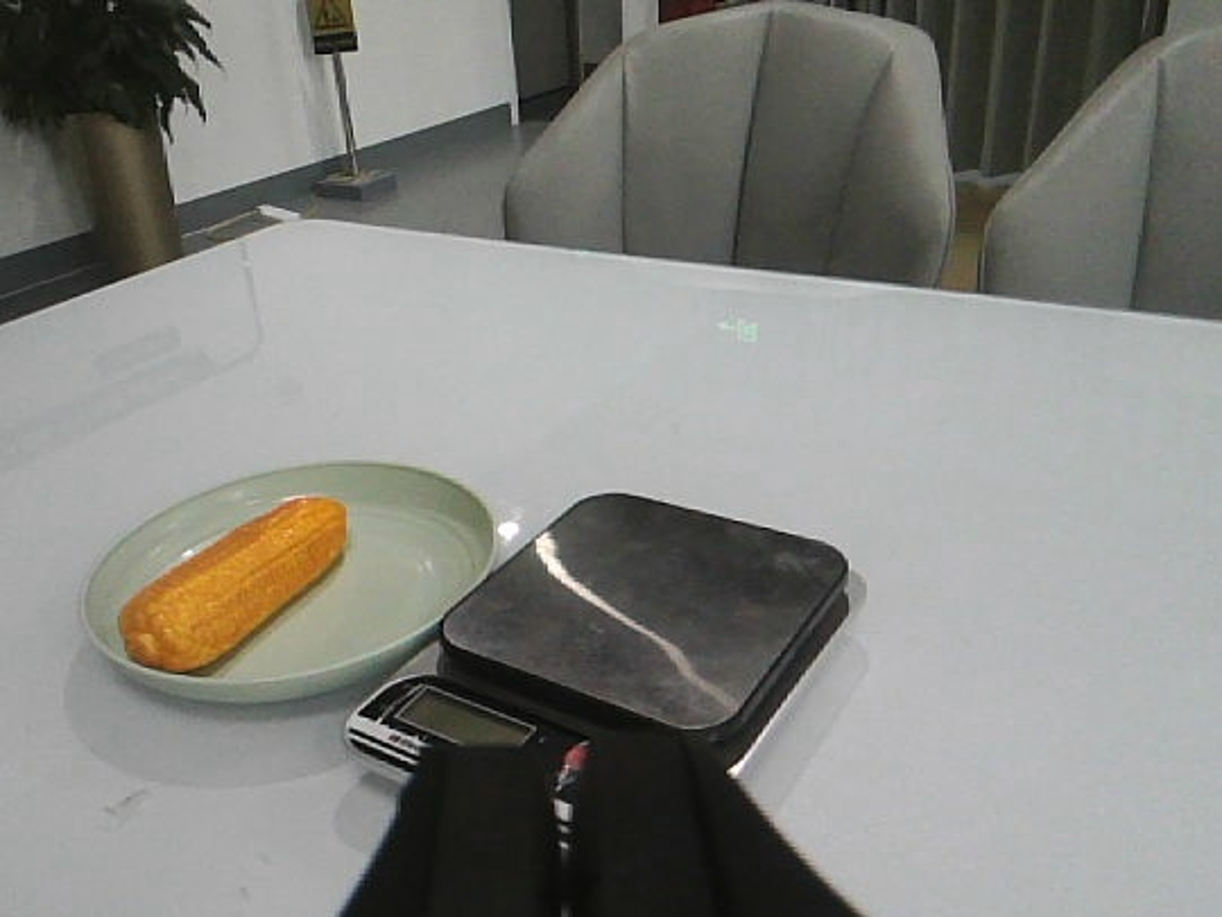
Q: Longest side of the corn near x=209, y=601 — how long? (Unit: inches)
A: about 5.0 in
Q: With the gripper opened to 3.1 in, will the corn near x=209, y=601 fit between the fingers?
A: yep
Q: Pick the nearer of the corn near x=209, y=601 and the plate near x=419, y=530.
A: the corn
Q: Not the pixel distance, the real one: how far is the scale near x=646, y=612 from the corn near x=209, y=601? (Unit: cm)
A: about 19.2 cm
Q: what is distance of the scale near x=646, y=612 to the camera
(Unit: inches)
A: about 18.0 in
